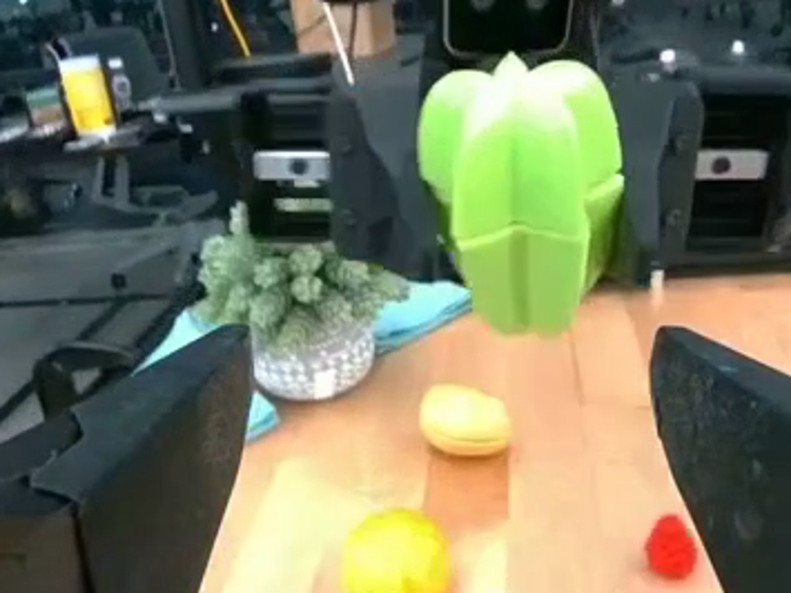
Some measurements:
The end effector points straight at the green fruit at (520, 137) after shifting 2.0 cm right and 1.9 cm up.
Ignoring sideways offset, the green fruit at (520, 137) is ahead of the fingertips along the gripper's axis by 6.8 cm.
